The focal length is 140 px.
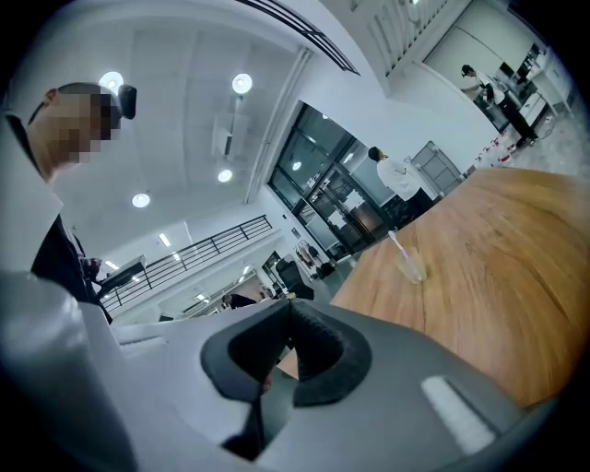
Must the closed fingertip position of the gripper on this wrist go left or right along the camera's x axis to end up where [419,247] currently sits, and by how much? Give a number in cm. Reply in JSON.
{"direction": "right", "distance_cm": 45.2}

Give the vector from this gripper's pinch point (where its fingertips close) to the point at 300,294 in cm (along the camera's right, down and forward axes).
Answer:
(6.7, 71.5, 154.4)

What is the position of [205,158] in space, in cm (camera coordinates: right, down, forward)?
(-254.2, -209.2, 321.1)

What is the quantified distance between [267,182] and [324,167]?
2.28 metres

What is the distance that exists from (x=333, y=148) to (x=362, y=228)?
2021 mm

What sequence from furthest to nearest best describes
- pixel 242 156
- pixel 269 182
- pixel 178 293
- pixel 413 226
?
pixel 269 182 > pixel 242 156 > pixel 178 293 > pixel 413 226

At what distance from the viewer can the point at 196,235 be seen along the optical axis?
151.55 inches

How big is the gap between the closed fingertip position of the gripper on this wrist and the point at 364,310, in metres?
0.38

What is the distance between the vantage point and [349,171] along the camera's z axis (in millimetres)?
2927

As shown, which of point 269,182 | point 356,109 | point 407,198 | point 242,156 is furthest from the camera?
point 269,182

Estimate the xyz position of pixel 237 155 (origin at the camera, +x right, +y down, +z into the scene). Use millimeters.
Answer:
(-1773, -2344, 3707)

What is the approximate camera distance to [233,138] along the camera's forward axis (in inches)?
118.28

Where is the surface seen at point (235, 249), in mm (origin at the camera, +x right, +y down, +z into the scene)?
(-1753, 475, 3824)

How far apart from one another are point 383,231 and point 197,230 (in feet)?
17.21

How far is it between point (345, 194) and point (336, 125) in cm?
161.5

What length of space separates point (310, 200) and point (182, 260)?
4.04 metres

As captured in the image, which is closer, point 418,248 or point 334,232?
point 418,248

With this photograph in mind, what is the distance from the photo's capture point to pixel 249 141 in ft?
11.71

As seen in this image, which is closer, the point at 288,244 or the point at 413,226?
the point at 413,226

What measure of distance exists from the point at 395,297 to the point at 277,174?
4722 mm

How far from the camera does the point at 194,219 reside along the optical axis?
4.07m

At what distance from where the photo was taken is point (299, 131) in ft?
10.71

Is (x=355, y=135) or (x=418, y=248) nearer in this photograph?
(x=418, y=248)

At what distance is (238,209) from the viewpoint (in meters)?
4.89

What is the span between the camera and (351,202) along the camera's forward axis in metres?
3.15

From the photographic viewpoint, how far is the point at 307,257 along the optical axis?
4291 millimetres

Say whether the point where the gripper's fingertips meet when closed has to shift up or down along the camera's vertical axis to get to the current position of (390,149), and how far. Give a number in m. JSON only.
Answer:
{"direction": "up", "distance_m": 1.533}
